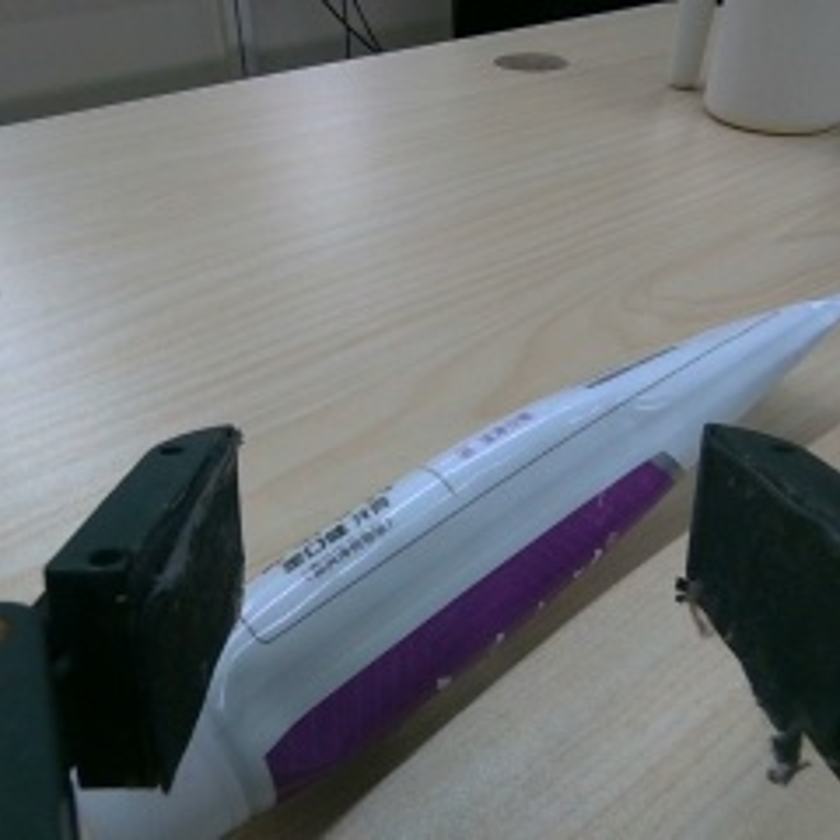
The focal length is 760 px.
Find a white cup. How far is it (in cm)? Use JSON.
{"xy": [789, 50], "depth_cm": 34.8}
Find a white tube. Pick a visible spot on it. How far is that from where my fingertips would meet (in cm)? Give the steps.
Where the fingertips would meet: at (471, 470), depth: about 11.4 cm
White tube: at (383, 603), depth: about 12.7 cm
Ahead = object depth - fingertip depth = 12.7 - 11.4 = 1.3 cm
Right of the fingertips: about -1.3 cm
Down from the fingertips: about 2.3 cm
Distance = sqrt(ahead^2 + right^2 + down^2) = sqrt(1.3^2 + (-1.3)^2 + 2.3^2) = 2.9 cm
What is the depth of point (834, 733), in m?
0.071
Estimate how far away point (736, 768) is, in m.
0.129
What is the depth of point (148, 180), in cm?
33.9
